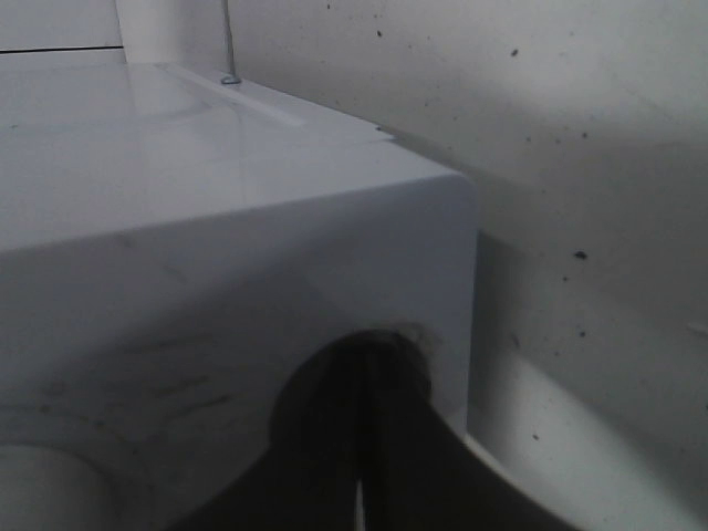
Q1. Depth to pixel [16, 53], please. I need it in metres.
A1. around 0.701 meters

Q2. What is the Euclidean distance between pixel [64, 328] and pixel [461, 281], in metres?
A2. around 0.068 meters

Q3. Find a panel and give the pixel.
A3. [221, 232]

